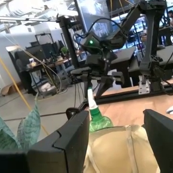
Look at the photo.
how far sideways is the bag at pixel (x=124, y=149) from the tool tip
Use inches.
right 1.4 in
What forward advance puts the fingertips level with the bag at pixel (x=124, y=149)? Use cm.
15.2 cm
